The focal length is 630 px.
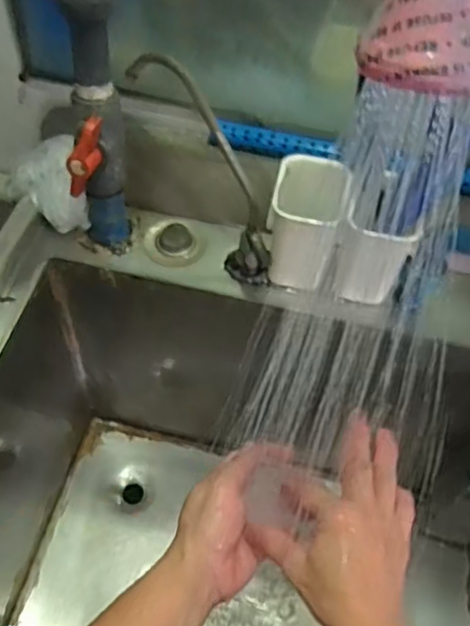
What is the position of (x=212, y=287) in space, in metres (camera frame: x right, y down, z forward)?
(-0.024, -0.028, 0.683)

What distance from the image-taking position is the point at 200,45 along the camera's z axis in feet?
2.197

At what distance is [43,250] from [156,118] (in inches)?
8.02

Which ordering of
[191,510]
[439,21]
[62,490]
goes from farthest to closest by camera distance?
1. [62,490]
2. [191,510]
3. [439,21]

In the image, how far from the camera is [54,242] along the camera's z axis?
70.3cm

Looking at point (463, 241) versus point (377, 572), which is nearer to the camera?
point (377, 572)

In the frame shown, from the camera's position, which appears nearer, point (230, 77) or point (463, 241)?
point (463, 241)

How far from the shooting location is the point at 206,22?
65.4 cm

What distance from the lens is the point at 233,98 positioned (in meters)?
0.681

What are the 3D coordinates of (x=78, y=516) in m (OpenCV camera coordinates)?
(-0.228, 0.298, 0.901)

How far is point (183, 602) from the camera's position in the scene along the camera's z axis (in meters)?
0.414

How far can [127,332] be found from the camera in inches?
37.95

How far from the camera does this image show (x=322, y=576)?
0.416 m

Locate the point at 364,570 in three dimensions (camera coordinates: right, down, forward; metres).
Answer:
(0.085, 0.170, 0.411)

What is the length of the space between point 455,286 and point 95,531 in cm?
59.9

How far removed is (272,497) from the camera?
1.747 ft

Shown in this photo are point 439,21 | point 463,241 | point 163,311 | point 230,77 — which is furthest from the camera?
point 163,311

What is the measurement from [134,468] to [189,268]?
39.5cm

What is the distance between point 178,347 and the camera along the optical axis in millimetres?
1048

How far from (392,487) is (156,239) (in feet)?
1.255

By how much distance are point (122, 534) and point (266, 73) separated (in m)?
0.654

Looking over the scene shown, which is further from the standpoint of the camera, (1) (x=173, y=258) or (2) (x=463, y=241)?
(1) (x=173, y=258)

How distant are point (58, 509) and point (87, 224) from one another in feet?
1.467
